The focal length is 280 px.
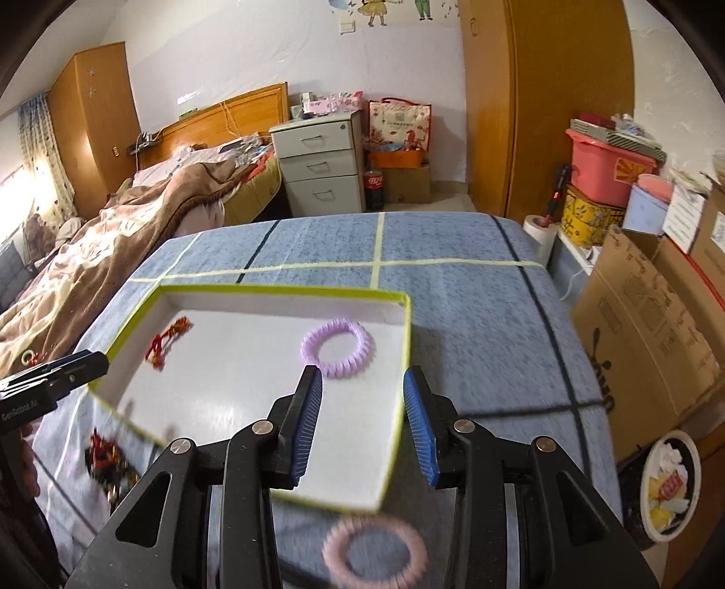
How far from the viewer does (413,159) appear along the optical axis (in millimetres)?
1364

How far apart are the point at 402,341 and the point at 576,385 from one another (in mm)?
144

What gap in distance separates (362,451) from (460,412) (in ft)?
0.217

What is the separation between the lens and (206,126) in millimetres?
1402

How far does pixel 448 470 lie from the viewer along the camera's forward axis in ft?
0.207

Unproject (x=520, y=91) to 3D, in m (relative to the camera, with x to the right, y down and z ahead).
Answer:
(0.509, -0.678, 0.579)

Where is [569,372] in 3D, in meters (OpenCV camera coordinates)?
(0.160, 0.052, 0.166)

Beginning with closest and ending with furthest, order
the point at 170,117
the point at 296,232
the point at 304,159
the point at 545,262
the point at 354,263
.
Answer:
the point at 354,263 < the point at 296,232 < the point at 545,262 < the point at 304,159 < the point at 170,117

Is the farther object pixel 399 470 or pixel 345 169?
pixel 345 169

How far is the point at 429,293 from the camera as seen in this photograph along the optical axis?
0.815 ft

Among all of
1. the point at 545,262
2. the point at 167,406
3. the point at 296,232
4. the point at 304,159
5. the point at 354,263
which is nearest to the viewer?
the point at 167,406

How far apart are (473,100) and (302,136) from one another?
881 mm

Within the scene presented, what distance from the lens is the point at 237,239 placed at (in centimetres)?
37.3

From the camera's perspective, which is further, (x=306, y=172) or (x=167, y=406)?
(x=306, y=172)

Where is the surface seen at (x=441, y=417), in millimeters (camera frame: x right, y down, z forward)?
(26, 37, 82)

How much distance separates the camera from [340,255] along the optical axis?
1.001 feet

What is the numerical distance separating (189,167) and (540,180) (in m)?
1.359

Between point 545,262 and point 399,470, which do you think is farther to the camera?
point 545,262

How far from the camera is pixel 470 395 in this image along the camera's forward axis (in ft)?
0.558

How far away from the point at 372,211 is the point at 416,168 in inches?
14.00

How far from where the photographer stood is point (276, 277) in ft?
0.954

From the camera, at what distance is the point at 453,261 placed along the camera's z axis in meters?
0.276

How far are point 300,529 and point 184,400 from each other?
0.138 meters
